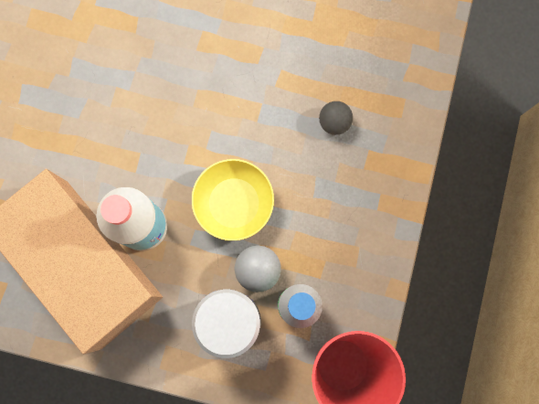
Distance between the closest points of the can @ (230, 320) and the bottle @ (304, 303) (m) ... 0.02 m
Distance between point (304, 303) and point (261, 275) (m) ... 0.07 m
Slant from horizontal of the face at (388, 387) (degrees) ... 84 degrees
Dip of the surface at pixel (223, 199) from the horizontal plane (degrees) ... 0 degrees
